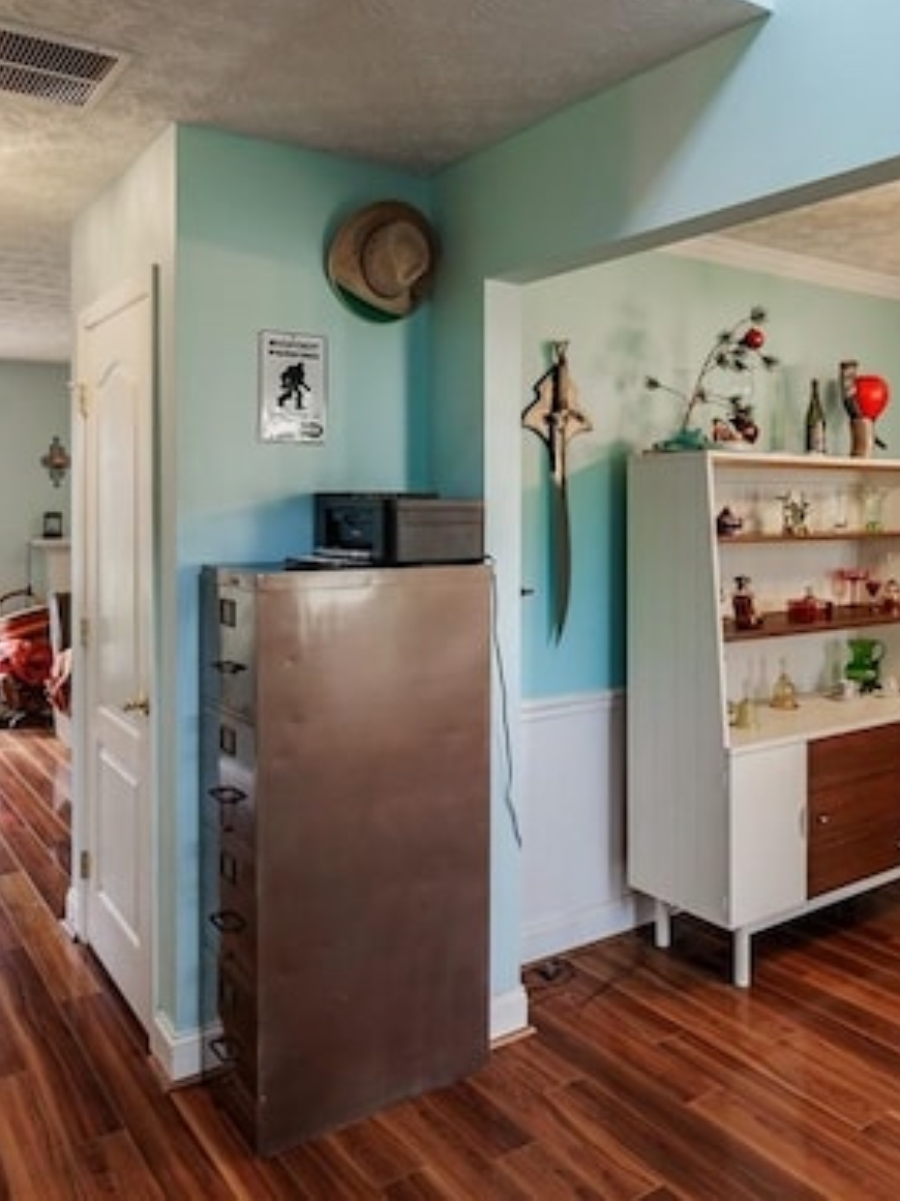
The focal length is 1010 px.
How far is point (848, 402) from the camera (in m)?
3.945
